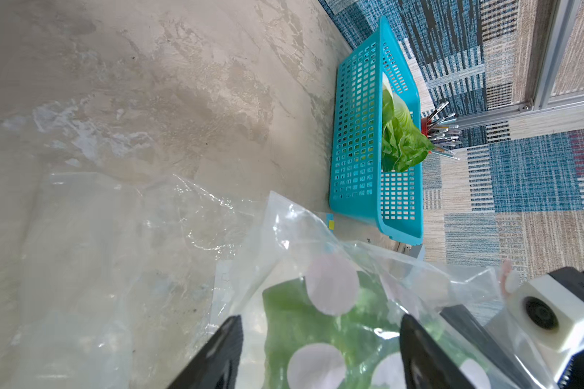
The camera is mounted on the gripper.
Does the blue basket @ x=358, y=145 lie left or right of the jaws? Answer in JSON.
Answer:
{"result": "right"}
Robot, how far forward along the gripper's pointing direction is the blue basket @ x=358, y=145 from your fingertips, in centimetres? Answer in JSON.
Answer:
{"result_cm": 31.1}
